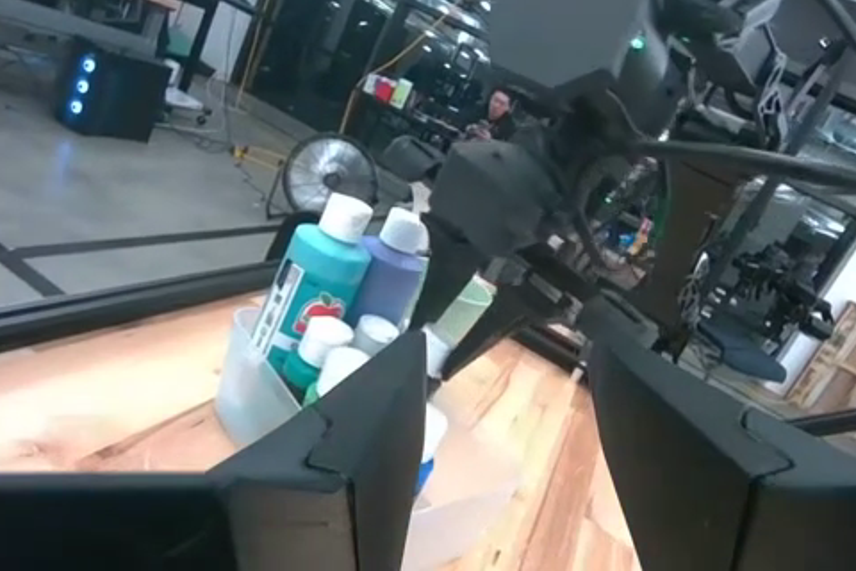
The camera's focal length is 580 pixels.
Operator: Teleop here, how wide is the cap seen at x=345, y=220 so I can set the jaws?
Robot: 26 millimetres.
Operator: How far does the camera sit from the cap seen at x=345, y=220?
Robot: 346 millimetres.
Operator: what is distance of the bottle seen at x=325, y=264 to the camera
Robot: 339 millimetres.
